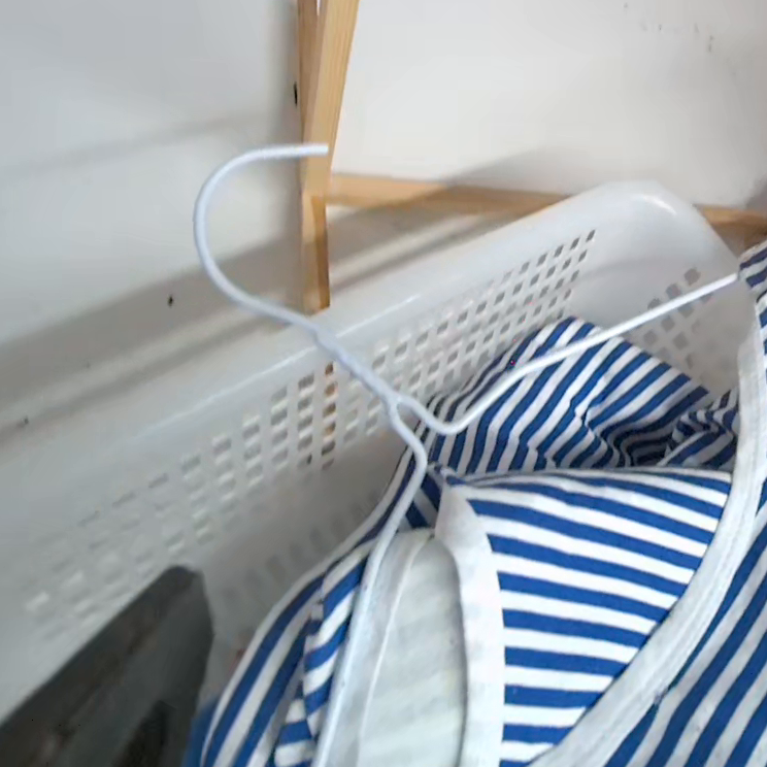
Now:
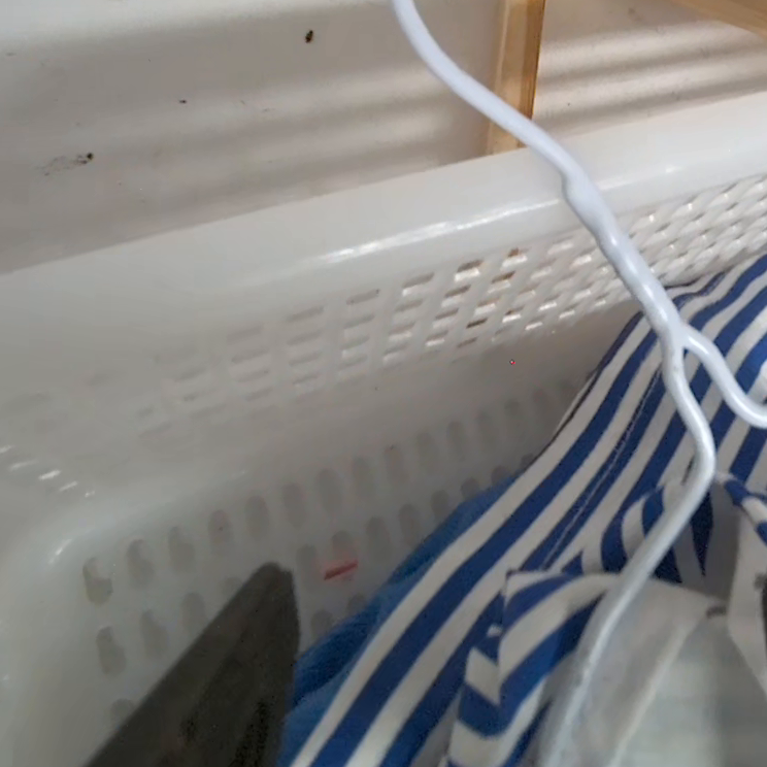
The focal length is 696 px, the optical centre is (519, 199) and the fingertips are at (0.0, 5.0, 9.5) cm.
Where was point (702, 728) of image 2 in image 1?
[437, 591]
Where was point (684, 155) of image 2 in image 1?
[393, 302]
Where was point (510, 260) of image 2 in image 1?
[303, 391]
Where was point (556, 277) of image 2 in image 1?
[345, 400]
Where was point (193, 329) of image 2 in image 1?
[97, 493]
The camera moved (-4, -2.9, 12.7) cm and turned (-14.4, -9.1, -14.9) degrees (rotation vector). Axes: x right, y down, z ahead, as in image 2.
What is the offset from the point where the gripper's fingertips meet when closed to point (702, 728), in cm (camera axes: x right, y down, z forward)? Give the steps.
In image 1: (437, 591)
Lens distortion: small
Corrected for the turn = (437, 591) rotated by (14.4, 9.1, 14.9) degrees = (484, 367)
Disparity in y = 367 − 728 = -361 px
Pixels from centre = 367 − 199 = 168 px
Depth = (focal length × move down − pixels from centre × move ahead) ÷ disparity = (696 × (-2.9) − 168 × 12.7) ÷ (-361) = (-2018.4 − 2133.6) ÷ (-361) = -4152 ÷ (-361) = 11.5 cm
Right of the camera ≈ 3.0 cm
Down from the camera ≈ 8.2 cm
From the fingertips = (right, down, depth) − fingertips = (3.0, 8.2, 11.5) − (0.0, 5.0, 9.5) = (3.0, 3.2, 2.0) cm
Between the fingers? no
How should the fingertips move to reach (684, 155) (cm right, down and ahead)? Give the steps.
In image 1: (393, 302)
Lens distortion: small
Corrected for the turn = (393, 302) rotated by (14.4, 9.1, 14.9) degrees = (505, 106)
Disparity in x = 505 − 684 = -179 px
Pixels from centre = 505 − 519 = -14 px
Depth = (focal length × move right − pixels from centre × move ahead) ÷ disparity = (696 × (-4) − (-14) × 12.7) ÷ (-179) = (-2784 − (-177.8)) ÷ (-179) = -2606.2 ÷ (-179) = 14.6 cm
Right of the camera = (x − centre x) × depth ÷ focal length = (684 − 519) × 14.6 ÷ 696 = 3.5 cm
Down from the camera = (y − centre y) × depth ÷ focal length = (155 − 199) × 14.6 ÷ 696 = -0.9 cm
From the fingertips = (right, down, depth) − fingertips = (3.5, -0.9, 14.6) − (0.0, 5.0, 9.5) = (3.5, -5.9, 5.1) cm
Between the fingers? no
